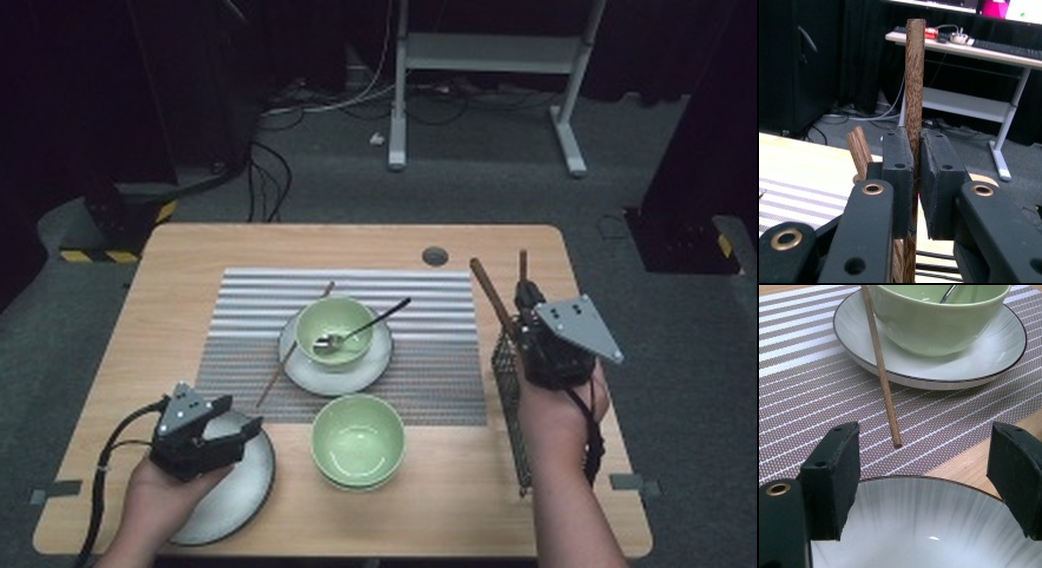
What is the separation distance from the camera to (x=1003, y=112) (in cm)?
178.9

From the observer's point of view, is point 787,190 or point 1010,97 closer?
point 787,190

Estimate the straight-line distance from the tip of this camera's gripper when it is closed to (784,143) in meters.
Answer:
0.48

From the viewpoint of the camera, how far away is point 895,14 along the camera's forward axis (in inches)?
70.34

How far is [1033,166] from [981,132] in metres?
0.49

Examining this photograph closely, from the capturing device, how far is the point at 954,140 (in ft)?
6.57

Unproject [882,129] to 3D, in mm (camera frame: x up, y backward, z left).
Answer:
(97, -2002, 144)

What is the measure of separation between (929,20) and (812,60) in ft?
2.72

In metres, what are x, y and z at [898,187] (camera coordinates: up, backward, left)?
(-0.014, -0.079, 0.001)

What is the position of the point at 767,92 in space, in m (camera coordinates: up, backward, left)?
(0.294, -1.507, 0.798)

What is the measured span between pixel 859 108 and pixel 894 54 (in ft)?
1.74

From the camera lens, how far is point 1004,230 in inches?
2.30

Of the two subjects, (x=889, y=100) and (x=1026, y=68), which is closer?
(x=1026, y=68)

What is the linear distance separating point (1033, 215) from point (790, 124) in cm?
151.2

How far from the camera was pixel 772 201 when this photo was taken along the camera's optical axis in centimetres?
38.4

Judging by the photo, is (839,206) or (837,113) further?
(837,113)

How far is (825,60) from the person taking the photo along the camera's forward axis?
1769mm

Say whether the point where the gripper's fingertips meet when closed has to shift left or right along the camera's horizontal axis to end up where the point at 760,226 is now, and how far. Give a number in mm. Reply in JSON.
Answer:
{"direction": "left", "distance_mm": 195}

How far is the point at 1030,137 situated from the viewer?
206.0cm

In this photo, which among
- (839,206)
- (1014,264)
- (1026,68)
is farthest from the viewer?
(1026,68)

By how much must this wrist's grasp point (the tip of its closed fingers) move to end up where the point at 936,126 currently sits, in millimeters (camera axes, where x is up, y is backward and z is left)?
(130, -2040, -293)

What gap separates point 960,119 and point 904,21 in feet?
2.94

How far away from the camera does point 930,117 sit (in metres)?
2.23

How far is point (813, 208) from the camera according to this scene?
0.38 metres

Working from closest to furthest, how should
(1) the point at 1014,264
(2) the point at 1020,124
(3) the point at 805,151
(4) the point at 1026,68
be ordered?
(1) the point at 1014,264, (3) the point at 805,151, (4) the point at 1026,68, (2) the point at 1020,124

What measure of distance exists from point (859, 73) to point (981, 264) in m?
2.10

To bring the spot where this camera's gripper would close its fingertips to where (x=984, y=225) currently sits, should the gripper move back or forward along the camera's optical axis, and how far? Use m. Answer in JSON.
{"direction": "back", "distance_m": 0.052}
